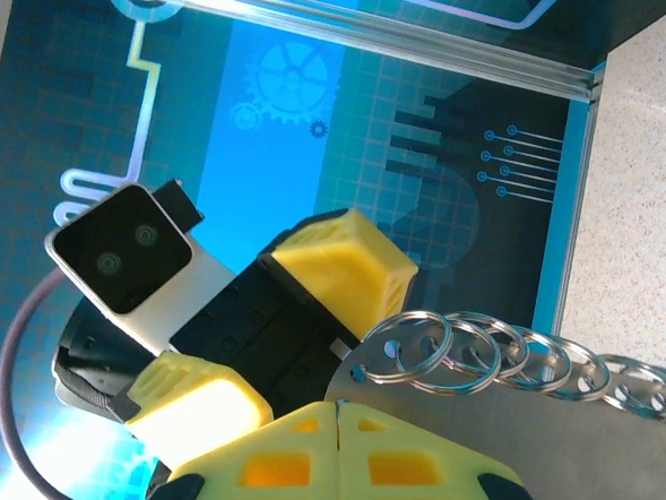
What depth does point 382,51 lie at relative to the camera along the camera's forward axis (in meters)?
0.757

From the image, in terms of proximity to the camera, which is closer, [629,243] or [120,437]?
[629,243]

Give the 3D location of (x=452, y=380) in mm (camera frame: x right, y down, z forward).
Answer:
(28, 30, 101)

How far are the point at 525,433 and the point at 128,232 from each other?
159 mm

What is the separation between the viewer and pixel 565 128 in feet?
2.604

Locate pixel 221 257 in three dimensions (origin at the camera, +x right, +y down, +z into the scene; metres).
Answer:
(-0.183, 0.012, 0.725)

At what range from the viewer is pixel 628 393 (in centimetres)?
10.4

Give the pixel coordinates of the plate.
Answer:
[534,445]

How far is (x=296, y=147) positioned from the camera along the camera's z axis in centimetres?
74.5

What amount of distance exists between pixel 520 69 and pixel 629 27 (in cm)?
16.5

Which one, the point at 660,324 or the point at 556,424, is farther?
the point at 660,324

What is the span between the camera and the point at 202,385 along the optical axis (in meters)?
0.113

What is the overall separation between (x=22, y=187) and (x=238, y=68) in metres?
0.391

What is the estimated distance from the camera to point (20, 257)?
68.8 centimetres

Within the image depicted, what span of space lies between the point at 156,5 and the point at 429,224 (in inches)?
22.70

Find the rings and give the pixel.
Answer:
(479, 347)

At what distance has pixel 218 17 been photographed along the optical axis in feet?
2.412

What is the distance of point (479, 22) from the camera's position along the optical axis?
0.693 metres

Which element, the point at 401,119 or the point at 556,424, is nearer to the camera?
the point at 556,424
